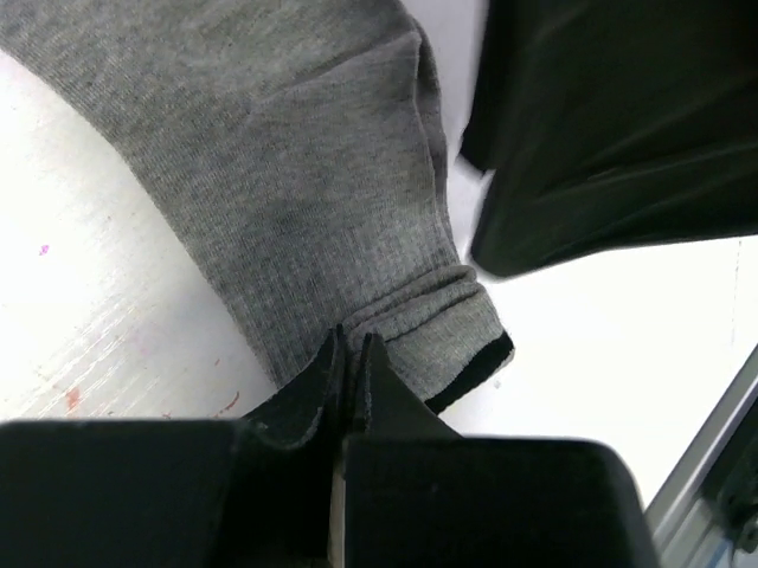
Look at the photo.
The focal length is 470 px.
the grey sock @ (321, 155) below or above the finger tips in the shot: Above.
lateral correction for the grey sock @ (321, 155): Left.
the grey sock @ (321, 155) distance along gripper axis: 4.4 cm.
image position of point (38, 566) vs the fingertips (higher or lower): Lower.
